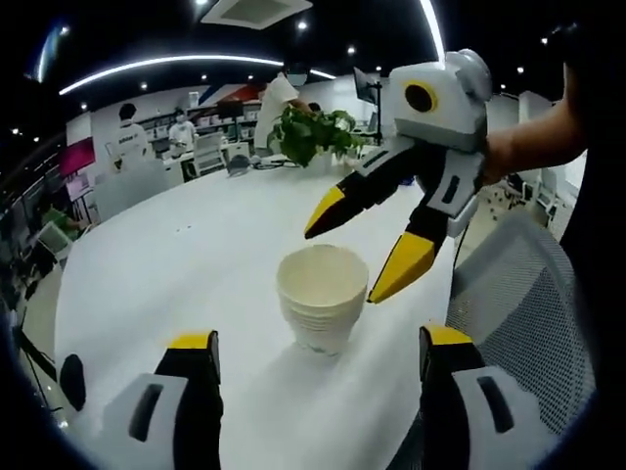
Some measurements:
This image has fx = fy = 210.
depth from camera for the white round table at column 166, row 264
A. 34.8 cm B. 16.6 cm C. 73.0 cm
A. 34.8 cm

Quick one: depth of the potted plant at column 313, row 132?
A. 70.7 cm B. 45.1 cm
A. 70.7 cm

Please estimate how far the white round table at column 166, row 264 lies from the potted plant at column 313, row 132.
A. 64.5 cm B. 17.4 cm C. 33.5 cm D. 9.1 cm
A. 64.5 cm

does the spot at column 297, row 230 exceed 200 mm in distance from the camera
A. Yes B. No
A. Yes

